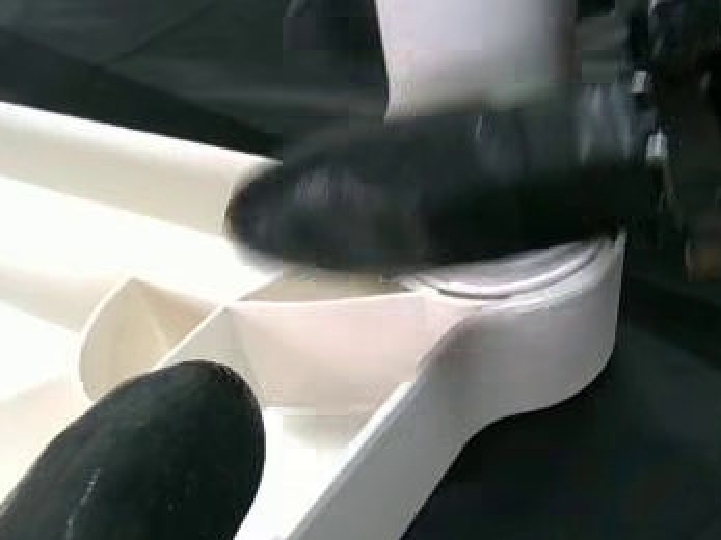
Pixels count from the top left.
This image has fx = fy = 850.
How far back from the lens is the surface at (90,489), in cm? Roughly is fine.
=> 7 centimetres
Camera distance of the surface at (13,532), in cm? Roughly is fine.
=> 6 centimetres
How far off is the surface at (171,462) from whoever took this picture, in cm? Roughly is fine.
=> 8 centimetres
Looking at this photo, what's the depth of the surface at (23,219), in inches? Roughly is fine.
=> 11 inches
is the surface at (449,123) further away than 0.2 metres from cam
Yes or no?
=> no
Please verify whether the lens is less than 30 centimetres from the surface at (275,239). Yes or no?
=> yes
